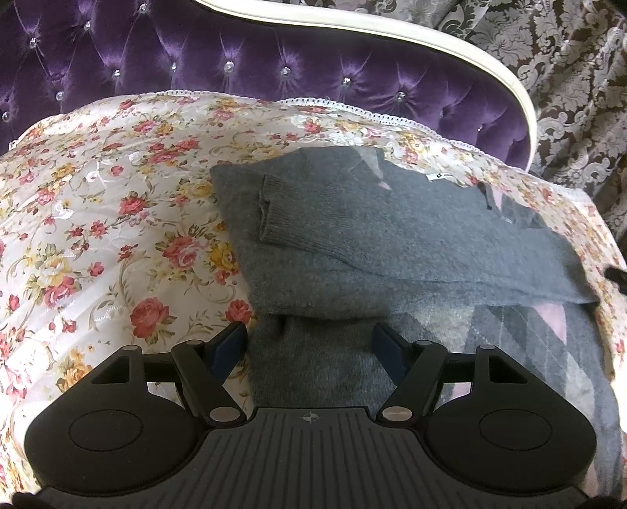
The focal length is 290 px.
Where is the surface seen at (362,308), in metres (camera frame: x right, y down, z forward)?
(0.029, 0.025, 0.158)

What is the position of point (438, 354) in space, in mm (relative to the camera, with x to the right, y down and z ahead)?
(44, 31, 89)

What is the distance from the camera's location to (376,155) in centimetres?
28.3

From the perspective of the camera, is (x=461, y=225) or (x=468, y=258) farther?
(x=461, y=225)

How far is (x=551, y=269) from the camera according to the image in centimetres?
24.6

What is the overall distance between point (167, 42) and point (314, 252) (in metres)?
0.403

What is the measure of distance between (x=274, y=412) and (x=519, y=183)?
53.7 centimetres

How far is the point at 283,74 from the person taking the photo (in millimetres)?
375

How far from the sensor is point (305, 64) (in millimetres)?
366

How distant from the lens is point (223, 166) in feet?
0.693

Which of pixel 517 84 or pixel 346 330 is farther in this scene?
pixel 517 84

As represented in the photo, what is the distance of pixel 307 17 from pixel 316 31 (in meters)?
0.030

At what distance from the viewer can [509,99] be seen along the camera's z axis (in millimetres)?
403

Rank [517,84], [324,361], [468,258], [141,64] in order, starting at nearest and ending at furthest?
1. [324,361]
2. [468,258]
3. [141,64]
4. [517,84]

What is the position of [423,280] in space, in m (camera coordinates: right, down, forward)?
(0.076, 0.011, 0.184)

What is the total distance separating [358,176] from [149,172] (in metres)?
0.186

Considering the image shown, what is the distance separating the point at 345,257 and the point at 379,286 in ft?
0.090

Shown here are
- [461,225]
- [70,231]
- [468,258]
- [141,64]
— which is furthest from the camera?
[141,64]

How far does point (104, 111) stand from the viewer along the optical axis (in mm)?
260

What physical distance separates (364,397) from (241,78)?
43.9cm

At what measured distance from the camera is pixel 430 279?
186 mm

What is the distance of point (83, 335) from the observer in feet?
0.392

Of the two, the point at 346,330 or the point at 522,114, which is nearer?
the point at 346,330
